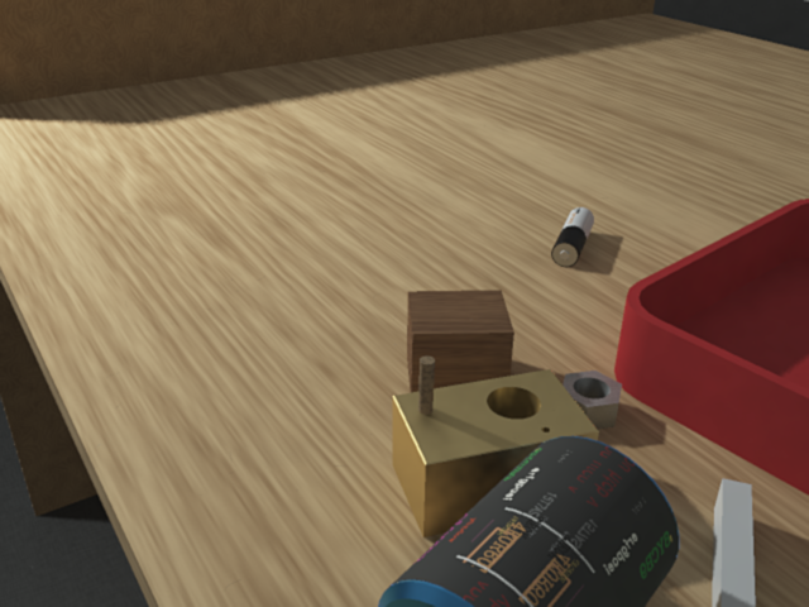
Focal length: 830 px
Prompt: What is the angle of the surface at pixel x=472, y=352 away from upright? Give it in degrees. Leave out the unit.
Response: 0

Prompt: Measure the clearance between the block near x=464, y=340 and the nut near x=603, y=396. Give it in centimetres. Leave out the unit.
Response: 3.0

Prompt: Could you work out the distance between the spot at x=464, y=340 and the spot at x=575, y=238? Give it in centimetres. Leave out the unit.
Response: 20.6

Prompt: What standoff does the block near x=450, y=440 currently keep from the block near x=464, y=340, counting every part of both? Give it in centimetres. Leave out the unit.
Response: 3.5

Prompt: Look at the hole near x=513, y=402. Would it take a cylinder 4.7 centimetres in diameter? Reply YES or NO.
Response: NO

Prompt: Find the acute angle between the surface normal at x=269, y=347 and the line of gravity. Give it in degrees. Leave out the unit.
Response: 0

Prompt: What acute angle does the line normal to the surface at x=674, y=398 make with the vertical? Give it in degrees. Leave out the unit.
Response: 90

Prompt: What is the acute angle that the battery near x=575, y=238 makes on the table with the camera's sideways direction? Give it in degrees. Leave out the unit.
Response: 69

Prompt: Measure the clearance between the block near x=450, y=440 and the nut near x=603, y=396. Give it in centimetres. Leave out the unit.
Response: 2.1

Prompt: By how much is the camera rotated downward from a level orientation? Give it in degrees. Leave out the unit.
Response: 30

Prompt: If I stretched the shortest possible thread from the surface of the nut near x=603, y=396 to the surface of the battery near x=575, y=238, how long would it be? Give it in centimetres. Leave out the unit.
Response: 15.9

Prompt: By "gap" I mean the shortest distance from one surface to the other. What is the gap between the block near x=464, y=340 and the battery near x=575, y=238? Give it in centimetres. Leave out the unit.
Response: 13.4

